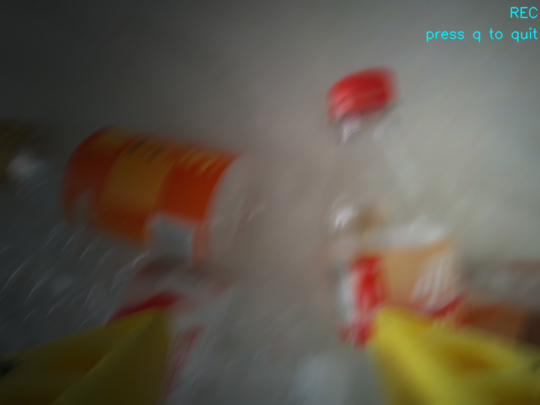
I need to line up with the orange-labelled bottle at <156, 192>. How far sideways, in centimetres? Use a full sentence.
To line the gripper up with the orange-labelled bottle at <156, 192>, it needs to move 5.1 cm left.
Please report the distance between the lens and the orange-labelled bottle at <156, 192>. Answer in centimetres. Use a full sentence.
Along the camera's viewing axis, the orange-labelled bottle at <156, 192> is 14.9 cm out.
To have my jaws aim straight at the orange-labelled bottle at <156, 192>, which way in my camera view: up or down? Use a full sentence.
To face the orange-labelled bottle at <156, 192> head-on, the arm should shift in its camera frame up.
